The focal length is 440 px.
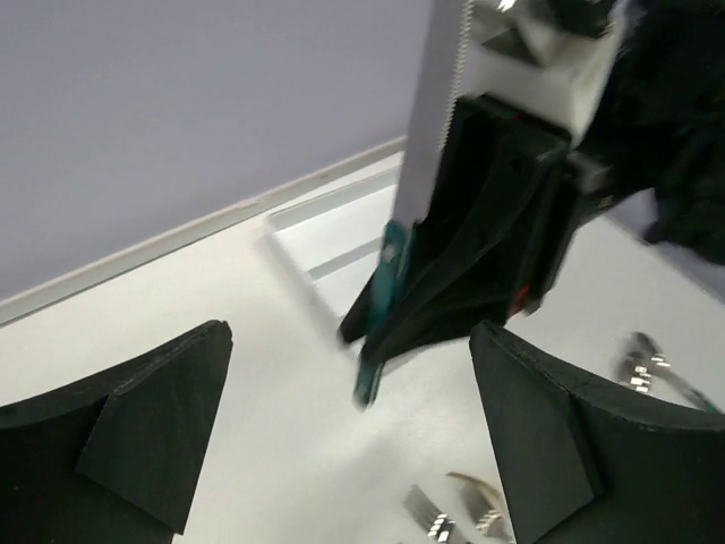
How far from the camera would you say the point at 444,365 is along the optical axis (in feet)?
1.82

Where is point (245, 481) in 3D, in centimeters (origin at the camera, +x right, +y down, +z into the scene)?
(-12.2, 20.5, 44.5)

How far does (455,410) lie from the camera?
521 millimetres

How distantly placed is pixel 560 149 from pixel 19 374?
562 millimetres

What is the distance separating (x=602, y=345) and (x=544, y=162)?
1.719 feet

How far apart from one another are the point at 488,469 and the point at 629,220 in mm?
541

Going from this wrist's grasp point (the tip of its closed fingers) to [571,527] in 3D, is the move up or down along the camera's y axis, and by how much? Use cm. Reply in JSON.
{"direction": "down", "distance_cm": 2.9}

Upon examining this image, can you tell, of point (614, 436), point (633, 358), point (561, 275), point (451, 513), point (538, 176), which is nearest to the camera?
point (614, 436)

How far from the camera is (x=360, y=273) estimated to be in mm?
618

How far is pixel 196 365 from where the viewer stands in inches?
4.84

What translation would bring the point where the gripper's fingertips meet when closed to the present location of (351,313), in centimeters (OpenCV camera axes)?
(-0.1, 0.2, 8.0)

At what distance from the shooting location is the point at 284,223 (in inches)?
25.19

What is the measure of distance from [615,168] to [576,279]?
0.51m

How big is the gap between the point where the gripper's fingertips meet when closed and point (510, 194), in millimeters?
87

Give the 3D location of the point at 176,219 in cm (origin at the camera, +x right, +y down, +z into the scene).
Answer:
(-26.2, -8.2, 61.0)

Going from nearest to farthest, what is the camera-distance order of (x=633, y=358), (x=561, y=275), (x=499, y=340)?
(x=499, y=340) → (x=633, y=358) → (x=561, y=275)

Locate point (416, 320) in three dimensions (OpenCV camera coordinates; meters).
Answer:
(0.024, 0.020, 0.211)

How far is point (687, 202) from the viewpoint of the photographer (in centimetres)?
22.0

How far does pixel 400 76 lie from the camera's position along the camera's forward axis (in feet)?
2.33

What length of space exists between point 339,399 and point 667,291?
1.783 feet

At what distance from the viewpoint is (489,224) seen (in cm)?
18.6

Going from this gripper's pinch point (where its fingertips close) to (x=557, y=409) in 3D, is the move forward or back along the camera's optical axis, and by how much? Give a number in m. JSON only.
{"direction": "back", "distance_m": 0.065}

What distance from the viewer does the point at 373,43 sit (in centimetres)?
62.2

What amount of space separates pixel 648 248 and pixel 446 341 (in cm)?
67.6

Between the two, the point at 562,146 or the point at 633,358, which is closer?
the point at 562,146

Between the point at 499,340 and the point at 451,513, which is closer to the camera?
the point at 499,340

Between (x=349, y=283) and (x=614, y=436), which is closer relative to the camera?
(x=614, y=436)
